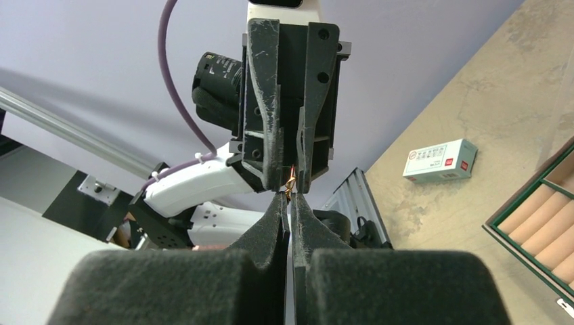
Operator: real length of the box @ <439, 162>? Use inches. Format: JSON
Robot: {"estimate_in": 4.4}
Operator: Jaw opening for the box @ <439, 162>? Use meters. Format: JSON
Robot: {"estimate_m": 0.060}
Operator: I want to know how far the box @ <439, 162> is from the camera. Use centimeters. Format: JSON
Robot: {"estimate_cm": 46.6}
